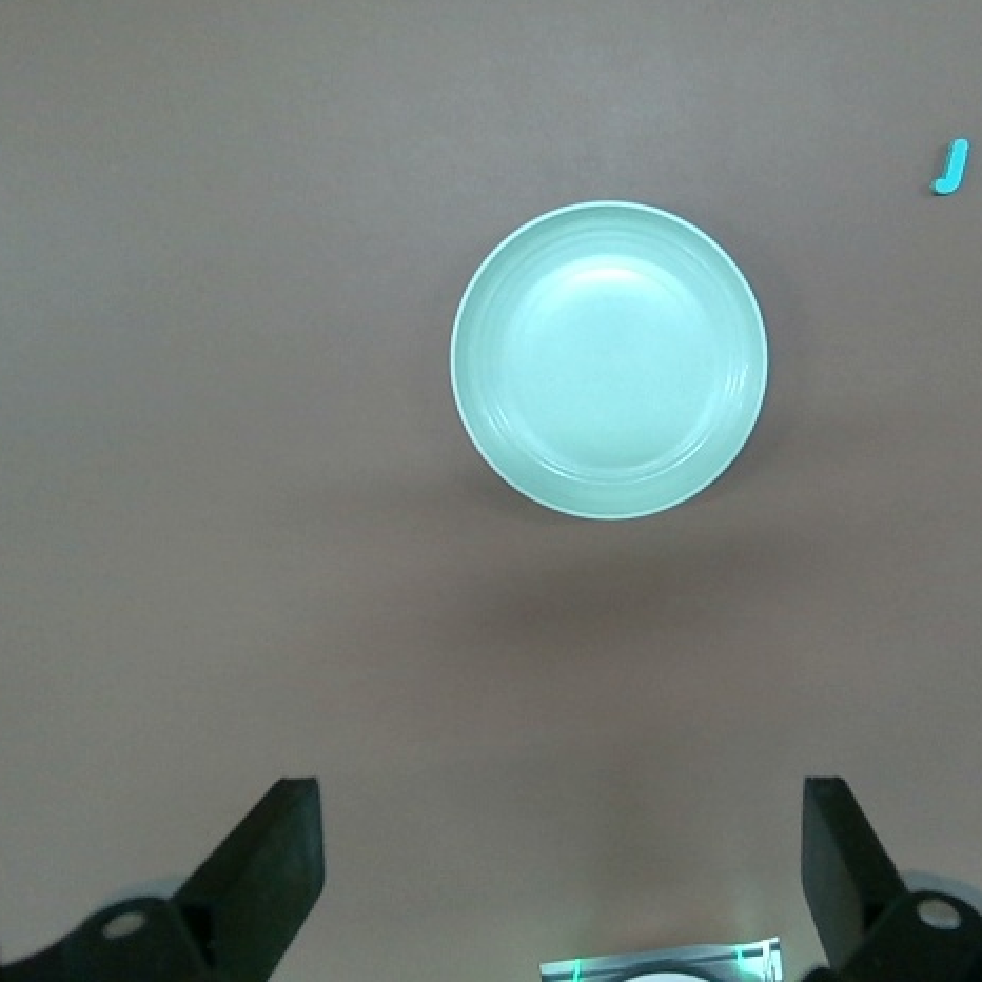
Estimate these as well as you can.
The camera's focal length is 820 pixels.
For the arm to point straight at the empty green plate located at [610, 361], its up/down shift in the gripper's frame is 11.0cm up.
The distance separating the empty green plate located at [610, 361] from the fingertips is 38.9cm.
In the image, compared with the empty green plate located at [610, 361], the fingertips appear lower.
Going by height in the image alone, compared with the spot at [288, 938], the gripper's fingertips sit higher.
